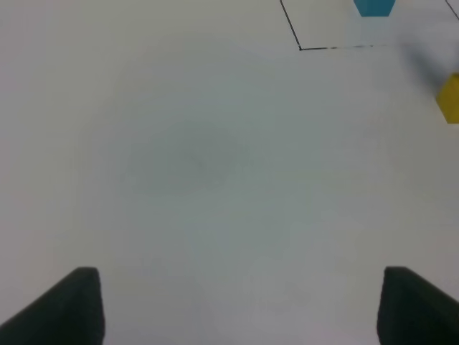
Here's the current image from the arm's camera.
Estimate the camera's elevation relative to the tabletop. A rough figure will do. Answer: 35 centimetres
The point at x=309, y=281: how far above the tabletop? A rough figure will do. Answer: 0 centimetres
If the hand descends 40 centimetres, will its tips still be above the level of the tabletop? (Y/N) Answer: N
